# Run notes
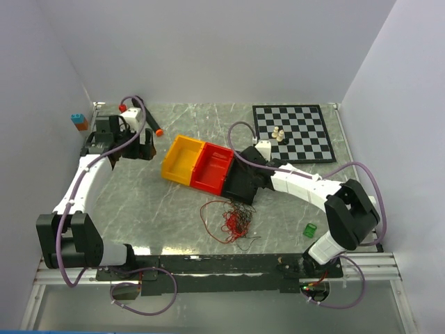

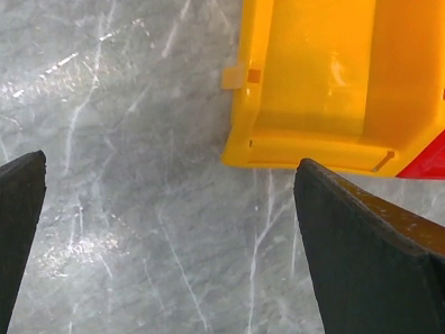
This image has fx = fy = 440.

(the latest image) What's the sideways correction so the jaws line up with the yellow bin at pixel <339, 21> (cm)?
11.4 right

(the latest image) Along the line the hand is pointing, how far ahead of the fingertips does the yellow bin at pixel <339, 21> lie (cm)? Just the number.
17.2

